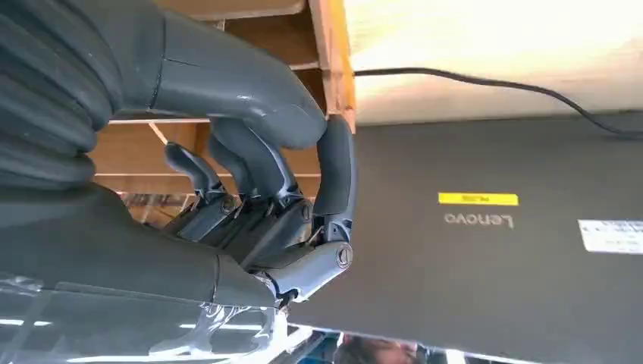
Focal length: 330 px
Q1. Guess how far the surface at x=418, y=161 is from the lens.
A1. Maybe 339 mm.

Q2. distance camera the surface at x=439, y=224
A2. Roughly 306 mm from the viewpoint.

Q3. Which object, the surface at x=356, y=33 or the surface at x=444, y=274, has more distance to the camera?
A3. Probably the surface at x=444, y=274.

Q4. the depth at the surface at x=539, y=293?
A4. Somewhere near 262 mm.

